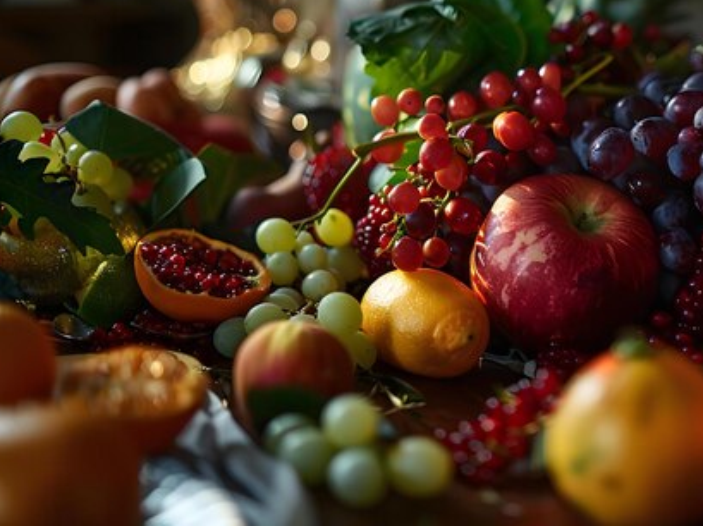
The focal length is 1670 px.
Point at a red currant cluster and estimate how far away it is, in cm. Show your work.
Pixel: (476, 146)
Endpoints: (360, 246), (621, 23)
Size in the image = √((621 − 360)² + (246 − 23)²) = 343 px
Actual size ≈ 15.4 cm
Depth = focal length × actual size ÷ size in the image = 1670 × 15.4 ÷ 343 = 75.0 cm
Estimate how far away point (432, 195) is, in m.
0.741
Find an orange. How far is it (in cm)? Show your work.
Pixel: (136, 391)
Endpoints: (61, 373), (201, 404)
Size in the image = √((201 − 61)² + (404 − 373)²) = 143 px
Actual size ≈ 5.2 cm
Depth = focal length × actual size ÷ size in the image = 1670 × 5.2 ÷ 143 = 60.7 cm
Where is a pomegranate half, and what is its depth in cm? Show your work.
Pixel: (198, 275)
Endpoints: (134, 260), (267, 291)
Size in the image = √((267 − 134)² + (291 − 260)²) = 137 px
Actual size ≈ 5.9 cm
Depth = focal length × actual size ÷ size in the image = 1670 × 5.9 ÷ 137 = 71.9 cm
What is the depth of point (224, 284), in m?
0.736
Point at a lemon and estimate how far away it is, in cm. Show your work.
Pixel: (425, 322)
Endpoints: (363, 296), (485, 348)
Size in the image = √((485 − 363)² + (348 − 296)²) = 133 px
Actual size ≈ 5.5 cm
Depth = focal length × actual size ÷ size in the image = 1670 × 5.5 ÷ 133 = 69.1 cm
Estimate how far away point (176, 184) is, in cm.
78.7
